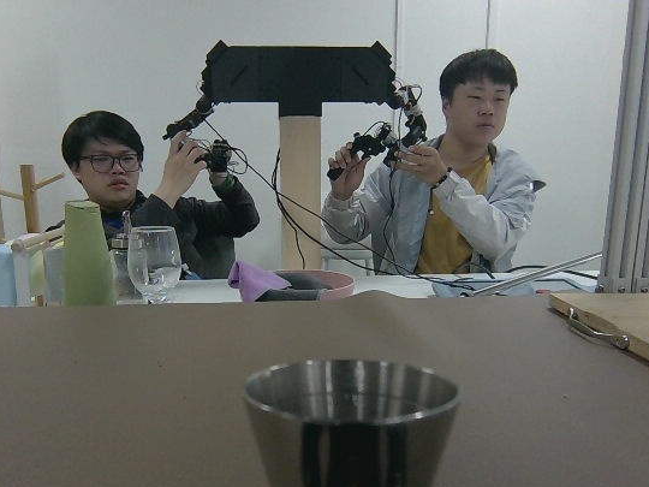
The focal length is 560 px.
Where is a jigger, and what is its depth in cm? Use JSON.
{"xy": [350, 462], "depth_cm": 14.6}
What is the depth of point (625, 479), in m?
0.326
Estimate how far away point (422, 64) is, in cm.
254.9
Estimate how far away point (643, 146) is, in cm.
71.1
